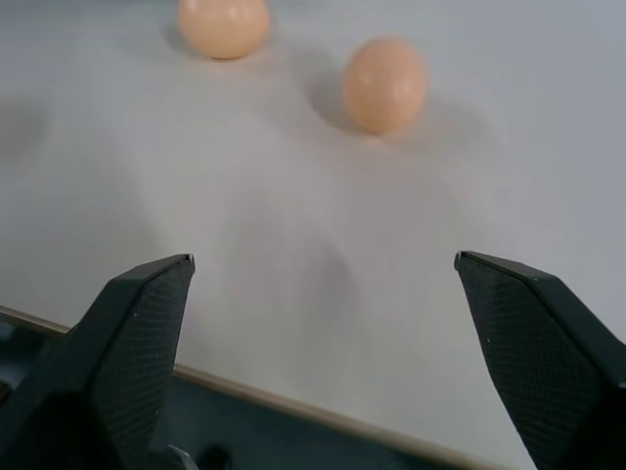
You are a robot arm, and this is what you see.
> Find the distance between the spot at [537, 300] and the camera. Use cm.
7.0 centimetres
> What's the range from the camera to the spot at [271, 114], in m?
0.217 metres
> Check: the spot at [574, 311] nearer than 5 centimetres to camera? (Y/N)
N
